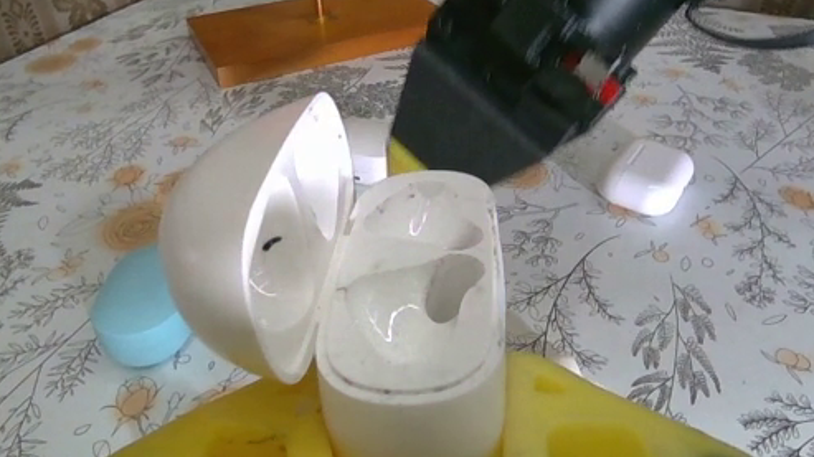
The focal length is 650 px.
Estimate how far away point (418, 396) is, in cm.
6.1
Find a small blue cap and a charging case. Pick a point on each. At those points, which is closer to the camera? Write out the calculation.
Small blue cap: at (141, 330), depth ≈ 26.2 cm
Charging case: at (293, 273), depth ≈ 7.4 cm
Comparison: 7.4 < 26.2
Closer to the camera: charging case
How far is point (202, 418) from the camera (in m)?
0.07
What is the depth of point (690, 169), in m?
0.37
